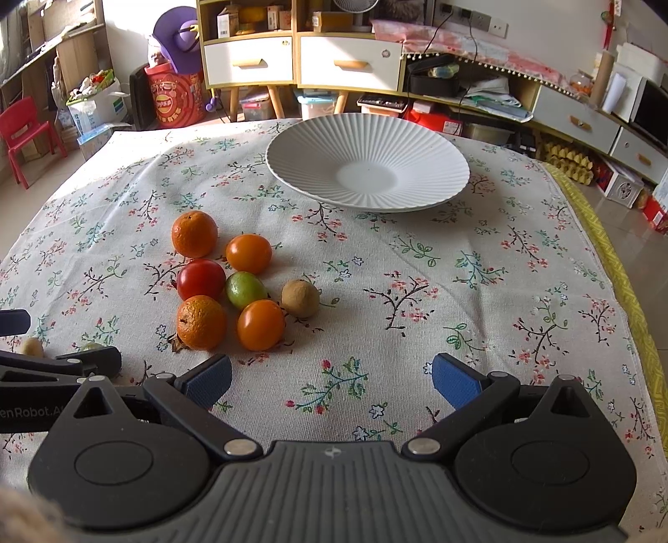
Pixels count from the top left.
| the green fruit @ (245, 289) or the white ribbed plate @ (368, 171) in front | The green fruit |
| the surface at (489, 392) or the brown kiwi-like fruit @ (299, 298) in front | The surface at (489, 392) |
| the surface at (148, 480) or the red tomato @ (201, 279) in front | The surface at (148, 480) |
| the surface at (498, 173) or the surface at (308, 94) in front | The surface at (498, 173) |
| the surface at (115, 76) or the surface at (226, 222) in front | The surface at (226, 222) |
